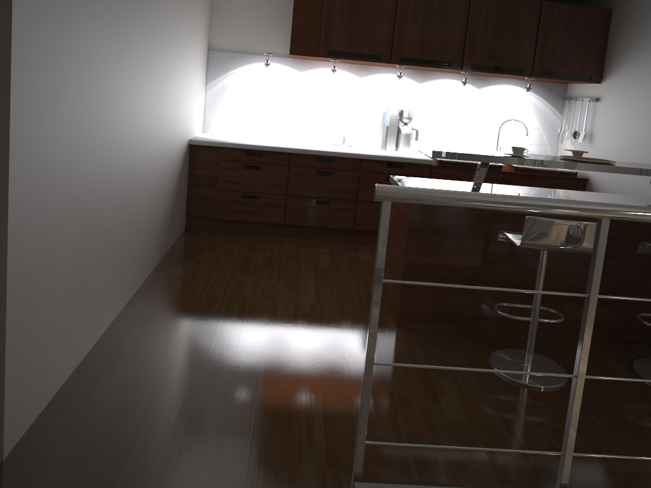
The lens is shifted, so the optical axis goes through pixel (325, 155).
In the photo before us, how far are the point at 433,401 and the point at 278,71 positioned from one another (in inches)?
139

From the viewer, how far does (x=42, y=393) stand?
2165mm

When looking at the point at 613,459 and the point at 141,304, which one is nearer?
the point at 613,459

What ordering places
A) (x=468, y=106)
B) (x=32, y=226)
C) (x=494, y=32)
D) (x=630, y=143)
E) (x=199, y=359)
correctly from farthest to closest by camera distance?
(x=468, y=106), (x=494, y=32), (x=630, y=143), (x=199, y=359), (x=32, y=226)

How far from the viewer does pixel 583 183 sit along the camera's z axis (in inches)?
195

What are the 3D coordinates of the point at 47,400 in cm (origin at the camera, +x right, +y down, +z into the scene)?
(-111, 98, 222)

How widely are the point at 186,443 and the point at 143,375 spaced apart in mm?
530

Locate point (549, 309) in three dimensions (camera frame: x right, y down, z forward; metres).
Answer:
(1.21, 0.83, 3.00)

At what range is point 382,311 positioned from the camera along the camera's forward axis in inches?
136

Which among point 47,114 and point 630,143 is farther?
point 630,143

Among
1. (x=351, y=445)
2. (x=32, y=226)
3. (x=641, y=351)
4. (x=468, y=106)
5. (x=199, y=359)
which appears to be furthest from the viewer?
(x=468, y=106)

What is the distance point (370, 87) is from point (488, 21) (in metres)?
1.24

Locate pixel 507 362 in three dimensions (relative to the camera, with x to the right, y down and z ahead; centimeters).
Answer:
(95, 108, 289)

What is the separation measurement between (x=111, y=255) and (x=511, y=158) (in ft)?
7.08

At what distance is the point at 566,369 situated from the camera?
9.58 ft

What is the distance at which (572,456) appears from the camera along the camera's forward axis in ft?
6.58

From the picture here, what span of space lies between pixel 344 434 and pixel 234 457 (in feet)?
1.47

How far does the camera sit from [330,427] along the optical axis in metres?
2.24

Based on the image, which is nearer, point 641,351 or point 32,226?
point 32,226

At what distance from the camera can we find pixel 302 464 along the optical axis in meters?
2.01

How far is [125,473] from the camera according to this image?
189 cm

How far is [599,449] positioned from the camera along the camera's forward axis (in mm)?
2258

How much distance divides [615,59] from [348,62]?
7.45 ft
